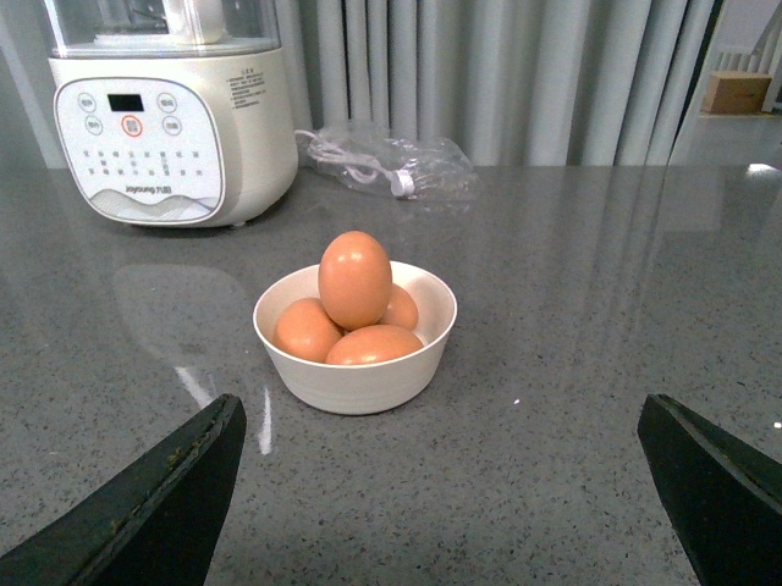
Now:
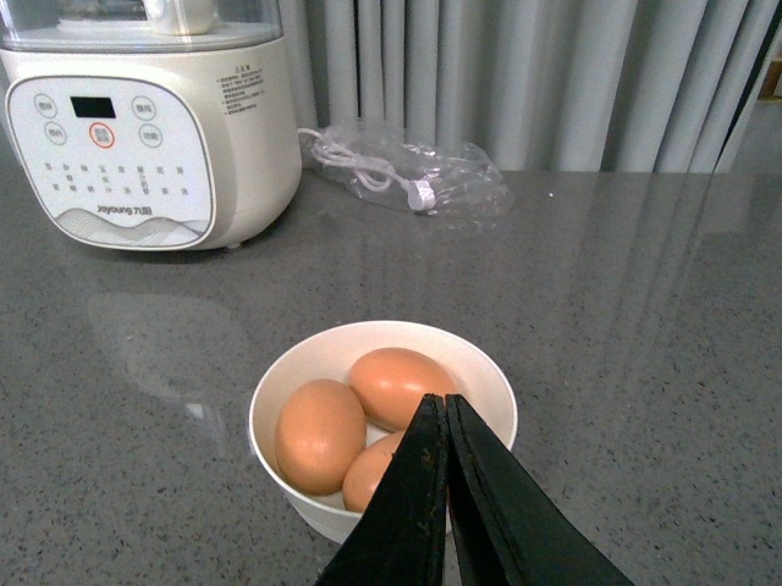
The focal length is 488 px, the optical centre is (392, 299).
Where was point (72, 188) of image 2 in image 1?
[105, 172]
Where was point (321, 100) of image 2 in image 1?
[316, 106]
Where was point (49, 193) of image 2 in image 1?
[86, 176]
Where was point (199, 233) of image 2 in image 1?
[211, 209]
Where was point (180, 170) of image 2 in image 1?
[195, 154]
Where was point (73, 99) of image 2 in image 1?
[110, 96]
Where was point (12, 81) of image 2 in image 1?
[60, 83]
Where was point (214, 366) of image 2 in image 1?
[224, 307]
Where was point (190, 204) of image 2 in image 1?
[203, 183]
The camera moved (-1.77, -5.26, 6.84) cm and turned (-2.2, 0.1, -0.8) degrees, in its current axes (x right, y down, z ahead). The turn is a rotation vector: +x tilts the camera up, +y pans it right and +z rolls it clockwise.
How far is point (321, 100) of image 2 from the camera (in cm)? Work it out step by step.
Match in image 1: (316, 106)
Lens distortion: small
Without the rotation = (316, 106) rotated by (2.2, -0.1, 0.8) degrees = (317, 83)
Disparity in y = 83 − 100 = -17 px
Pixels from centre = 83 − 299 = -216 px
Depth = (focal length × move down − pixels from centre × move ahead) ÷ disparity = (488 × (-5.26) − (-216) × 6.84) ÷ (-17) = (-2566.88 − (-1477.44)) ÷ (-17) = -1089.44 ÷ (-17) = 64.1 cm
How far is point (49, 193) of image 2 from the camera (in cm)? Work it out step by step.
Match in image 1: (86, 176)
Lens distortion: small
Without the rotation = (86, 176) rotated by (2.2, -0.1, 0.8) degrees = (83, 151)
Disparity in y = 151 − 193 = -42 px
Pixels from centre = 151 − 299 = -148 px
Depth = (focal length × move down − pixels from centre × move ahead) ÷ disparity = (488 × (-5.26) − (-148) × 6.84) ÷ (-42) = (-2566.88 − (-1012.32)) ÷ (-42) = -1554.56 ÷ (-42) = 37.0 cm
